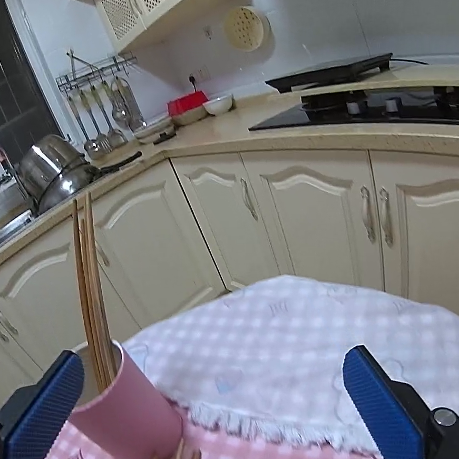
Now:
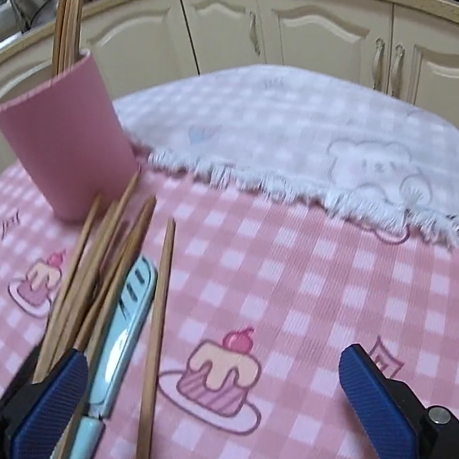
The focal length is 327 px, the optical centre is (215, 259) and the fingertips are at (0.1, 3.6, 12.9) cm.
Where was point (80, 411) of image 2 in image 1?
out of view
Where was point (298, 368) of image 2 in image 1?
out of view
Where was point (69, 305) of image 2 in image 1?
out of view
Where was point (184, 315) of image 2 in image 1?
out of view
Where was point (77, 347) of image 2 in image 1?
out of view
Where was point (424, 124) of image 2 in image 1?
[414, 320]
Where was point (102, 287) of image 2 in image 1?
out of view
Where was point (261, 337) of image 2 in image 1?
out of view
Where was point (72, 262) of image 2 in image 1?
out of view
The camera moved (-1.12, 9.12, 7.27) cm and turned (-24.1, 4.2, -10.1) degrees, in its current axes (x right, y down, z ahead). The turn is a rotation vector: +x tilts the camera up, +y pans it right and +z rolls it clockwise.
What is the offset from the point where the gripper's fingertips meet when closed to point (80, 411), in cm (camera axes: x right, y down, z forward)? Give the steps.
Match in image 1: out of view, so can't triangulate
Estimated depth ~ 14.2 cm
Right of the camera ~ -6.8 cm
Down from the camera ~ 7.7 cm
From the fingertips = (right, down, depth) - fingertips = (-6.8, 7.7, 14.2) - (0.1, 3.6, 12.9) = (-6.9, 4.1, 1.3) cm
Would closing now pinch that exact spot? no
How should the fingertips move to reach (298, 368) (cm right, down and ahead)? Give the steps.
Match in image 1: out of view, so can't triangulate
Estimated depth ~ 14.5 cm
Right of the camera ~ 3.9 cm
Down from the camera ~ 5.2 cm
From the fingertips = (right, down, depth) - fingertips = (3.9, 5.2, 14.5) - (0.1, 3.6, 12.9) = (3.8, 1.6, 1.6) cm
Would closing now pinch that exact spot? no
